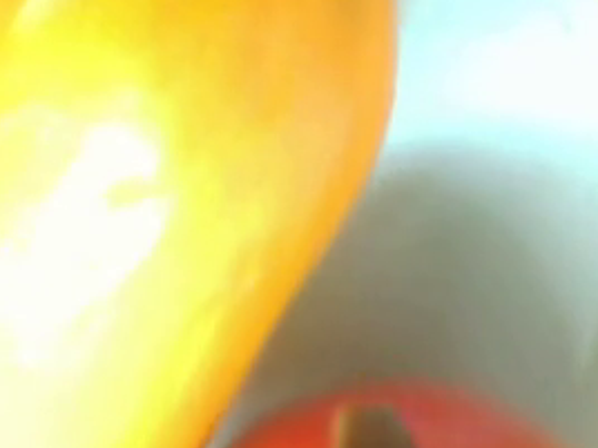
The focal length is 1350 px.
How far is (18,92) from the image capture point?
166mm

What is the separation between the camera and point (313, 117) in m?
0.175

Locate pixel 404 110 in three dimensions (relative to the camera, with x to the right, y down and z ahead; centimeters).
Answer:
(1.7, -1.9, 22.1)

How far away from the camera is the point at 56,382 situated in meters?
0.177

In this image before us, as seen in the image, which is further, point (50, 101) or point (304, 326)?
point (304, 326)

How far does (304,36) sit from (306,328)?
71 millimetres

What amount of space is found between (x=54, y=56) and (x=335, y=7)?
0.036 metres

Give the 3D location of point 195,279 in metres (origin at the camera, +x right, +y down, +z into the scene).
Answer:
(-0.014, 0.007, 0.176)

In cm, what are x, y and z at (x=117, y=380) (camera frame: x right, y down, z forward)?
(-2.4, 2.1, 17.9)

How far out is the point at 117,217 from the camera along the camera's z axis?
170mm

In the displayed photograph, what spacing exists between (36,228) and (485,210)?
0.284ft

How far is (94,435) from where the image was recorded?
0.182m

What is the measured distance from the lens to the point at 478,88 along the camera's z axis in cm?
22.2

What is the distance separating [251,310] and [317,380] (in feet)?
0.163

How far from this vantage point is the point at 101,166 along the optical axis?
6.60 inches

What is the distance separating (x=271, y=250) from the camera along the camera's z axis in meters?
0.180

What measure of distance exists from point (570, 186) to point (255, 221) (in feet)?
0.240

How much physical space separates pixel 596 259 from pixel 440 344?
0.030 metres

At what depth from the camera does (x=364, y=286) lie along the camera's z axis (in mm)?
228
